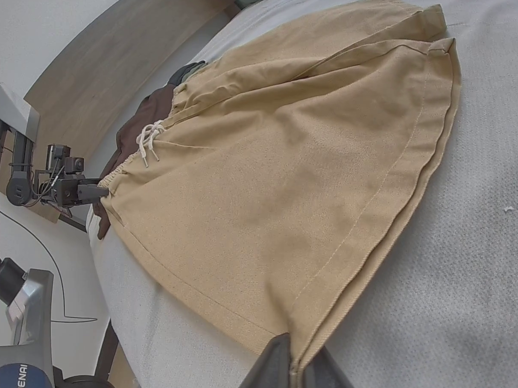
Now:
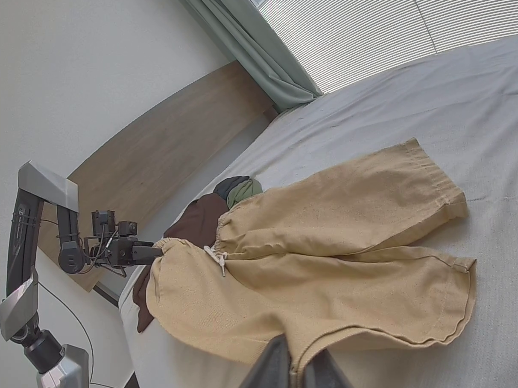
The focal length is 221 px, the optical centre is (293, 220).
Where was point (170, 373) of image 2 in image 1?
[125, 261]
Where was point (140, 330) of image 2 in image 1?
[100, 237]
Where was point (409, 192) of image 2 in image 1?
[380, 22]
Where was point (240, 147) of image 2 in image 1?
[198, 46]
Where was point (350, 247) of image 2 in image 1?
[310, 63]
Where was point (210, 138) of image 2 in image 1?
[165, 39]
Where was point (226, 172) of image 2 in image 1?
[182, 66]
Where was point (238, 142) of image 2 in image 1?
[196, 41]
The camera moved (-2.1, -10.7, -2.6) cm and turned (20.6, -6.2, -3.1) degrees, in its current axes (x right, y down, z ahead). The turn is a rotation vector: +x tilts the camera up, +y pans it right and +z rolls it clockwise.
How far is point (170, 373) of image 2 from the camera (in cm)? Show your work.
In image 1: (125, 261)
Lens distortion: too large to triangulate
Depth by eye ≈ 29.2 cm
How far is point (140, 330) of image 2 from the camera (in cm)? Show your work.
In image 1: (100, 237)
Lens distortion: too large to triangulate
Depth by eye ≈ 44.5 cm
